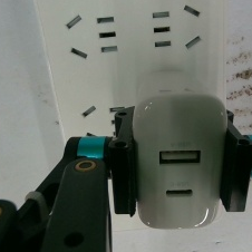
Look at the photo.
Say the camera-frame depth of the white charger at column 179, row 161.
That's 8 cm.
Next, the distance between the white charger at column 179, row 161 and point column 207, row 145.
It's about 1 cm.
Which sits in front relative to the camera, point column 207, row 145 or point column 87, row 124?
Point column 207, row 145 is nearer.
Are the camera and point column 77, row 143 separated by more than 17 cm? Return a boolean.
false
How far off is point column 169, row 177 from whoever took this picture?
Looks like 9 cm.
